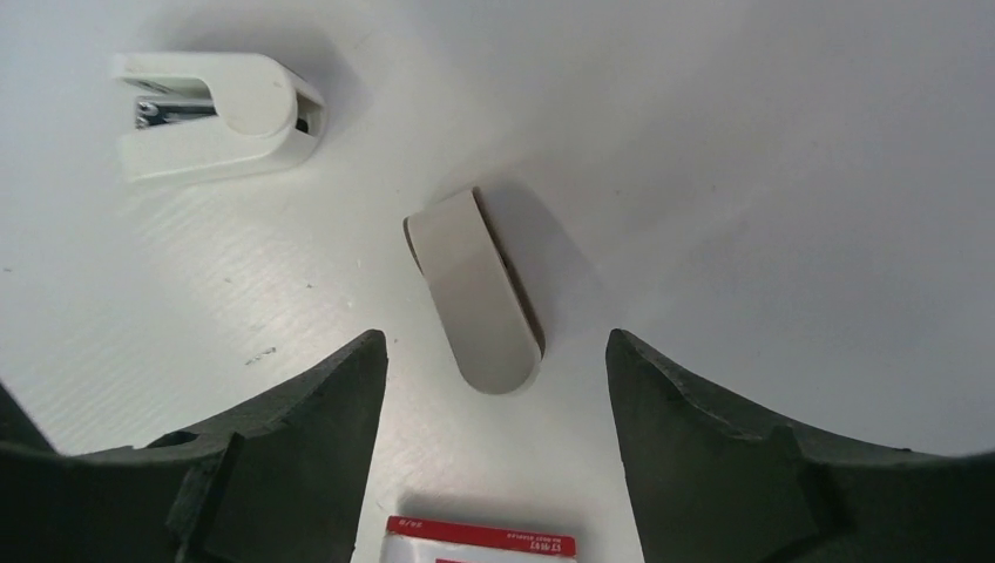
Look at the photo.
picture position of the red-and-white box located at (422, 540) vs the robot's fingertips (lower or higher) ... Lower.
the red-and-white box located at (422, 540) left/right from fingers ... 26 millimetres left.
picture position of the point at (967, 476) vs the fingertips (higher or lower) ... Lower.
